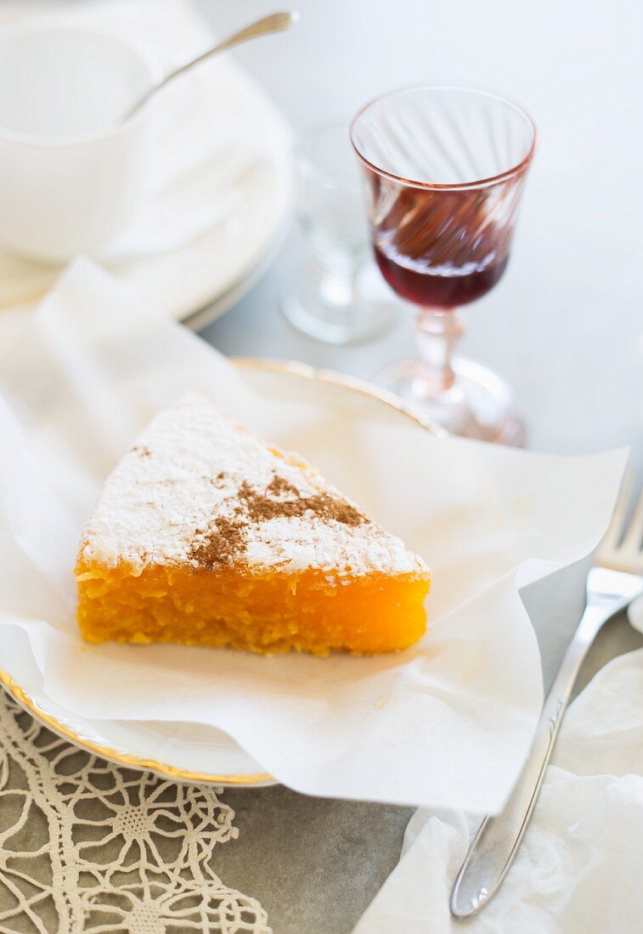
Please tell me whether the fork handle at (529,783) or the wine glass foot at (459,402) is farther from the camera.

The wine glass foot.

What's the distance between the glass of red wine at (446,233) and the triangular cake slice at (239,550) (inches)? A rough figure will do.

5in.

I need the length of the glass of red wine at (446,233). Give it in inches. A rough figure will do.

4in.

In the real world, how long is the wine glass foot at (459,402) (inches)? A rough figure will do.

2in.

